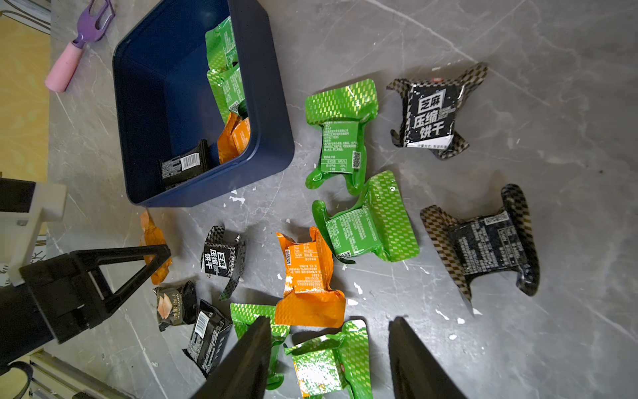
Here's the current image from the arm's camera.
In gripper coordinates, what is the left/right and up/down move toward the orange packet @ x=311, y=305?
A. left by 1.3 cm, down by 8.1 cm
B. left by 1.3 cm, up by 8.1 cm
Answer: A
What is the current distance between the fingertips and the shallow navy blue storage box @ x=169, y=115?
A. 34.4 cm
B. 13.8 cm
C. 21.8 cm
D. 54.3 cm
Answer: A
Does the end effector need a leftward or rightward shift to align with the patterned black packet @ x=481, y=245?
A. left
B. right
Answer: B
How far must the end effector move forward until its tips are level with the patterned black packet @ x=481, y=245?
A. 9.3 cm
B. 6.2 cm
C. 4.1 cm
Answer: B
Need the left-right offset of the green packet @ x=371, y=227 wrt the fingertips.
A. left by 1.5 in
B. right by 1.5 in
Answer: B
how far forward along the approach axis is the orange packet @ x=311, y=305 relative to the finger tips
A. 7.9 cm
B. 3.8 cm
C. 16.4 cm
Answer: A
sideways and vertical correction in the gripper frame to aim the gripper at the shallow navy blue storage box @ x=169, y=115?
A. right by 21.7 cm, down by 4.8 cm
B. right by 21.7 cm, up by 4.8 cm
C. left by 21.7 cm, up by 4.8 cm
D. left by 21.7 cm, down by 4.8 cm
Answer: C
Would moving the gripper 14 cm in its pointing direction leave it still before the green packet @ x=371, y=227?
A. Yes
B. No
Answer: B
